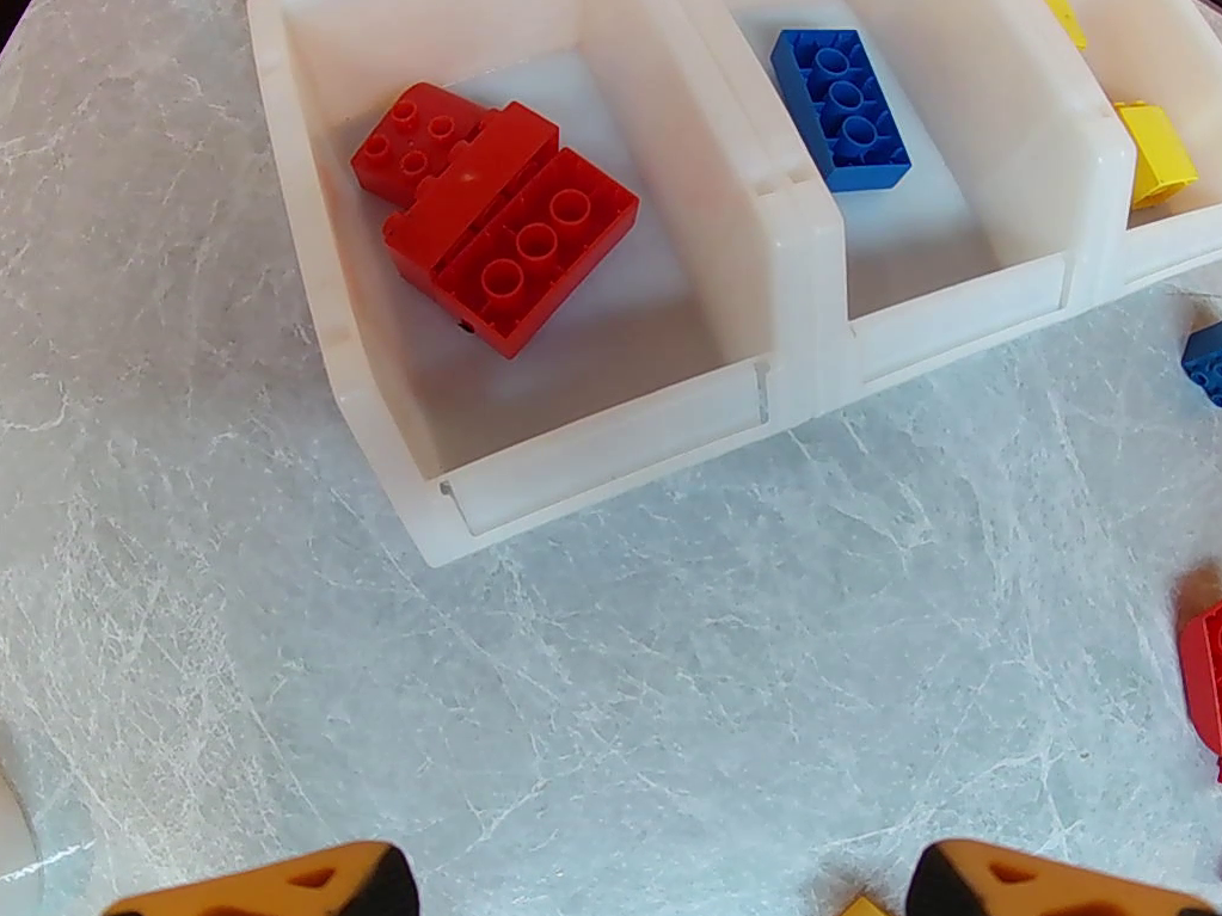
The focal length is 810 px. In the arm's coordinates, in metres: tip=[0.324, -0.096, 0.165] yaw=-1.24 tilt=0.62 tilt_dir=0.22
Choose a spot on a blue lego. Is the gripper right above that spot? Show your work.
Blue lego: at (823, 71)
Spot straight below the gripper: (560, 693)
Offset right in the picture ~ 0.090 m
Offset up in the picture ~ 0.215 m
Picture right, in the arm's axes = (cos(yaw), sin(yaw)) = (cos(-1.24), sin(-1.24)) = (0.325, -0.946)
Picture up, in the arm's axes = (-sin(yaw), cos(yaw)) = (0.946, 0.325)
Move = offset right * picture right + offset up * picture up = 0.090 * (0.325, -0.946) + 0.215 * (0.946, 0.325) = (0.233, -0.015) m
Goal = tip + move = (0.324, -0.096) + (0.233, -0.015) = (0.557, -0.111) m
Length of the move = sqrt(0.233**2 + (-0.015)**2) = 0.233 m
Lined up (within 0.02 m)? 0.233 >= 0.02, so no
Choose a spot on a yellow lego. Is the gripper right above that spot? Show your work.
Yellow lego: at (1164, 168)
Spot straight below the gripper: (560, 693)
Offset right in the picture ~ 0.246 m
Offset up in the picture ~ 0.199 m
Picture right, in the arm's axes = (cos(yaw), sin(yaw)) = (cos(-1.24), sin(-1.24)) = (0.325, -0.946)
Picture up, in the arm's axes = (-sin(yaw), cos(yaw)) = (0.946, 0.325)
Move = offset right * picture right + offset up * picture up = 0.246 * (0.325, -0.946) + 0.199 * (0.946, 0.325) = (0.268, -0.168) m
Goal = tip + move = (0.324, -0.096) + (0.268, -0.168) = (0.592, -0.264) m
Length of the move = sqrt(0.268**2 + (-0.168)**2) = 0.316 m
Lined up (within 0.02 m)? 0.316 >= 0.02, so no
